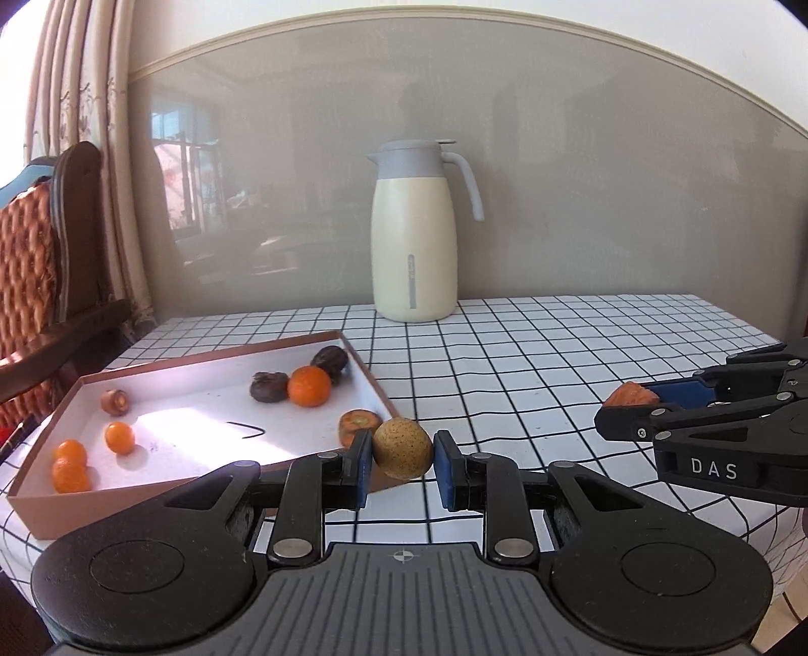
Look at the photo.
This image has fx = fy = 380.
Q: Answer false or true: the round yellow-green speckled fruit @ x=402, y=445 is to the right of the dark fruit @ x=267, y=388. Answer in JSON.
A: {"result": "true"}
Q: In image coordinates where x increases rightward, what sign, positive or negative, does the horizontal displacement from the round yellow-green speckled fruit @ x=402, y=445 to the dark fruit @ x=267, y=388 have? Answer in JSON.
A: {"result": "negative"}
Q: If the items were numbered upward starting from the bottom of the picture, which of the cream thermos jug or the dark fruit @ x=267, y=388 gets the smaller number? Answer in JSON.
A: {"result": "the dark fruit"}
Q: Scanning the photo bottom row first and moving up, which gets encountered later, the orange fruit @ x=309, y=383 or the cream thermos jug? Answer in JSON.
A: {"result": "the cream thermos jug"}
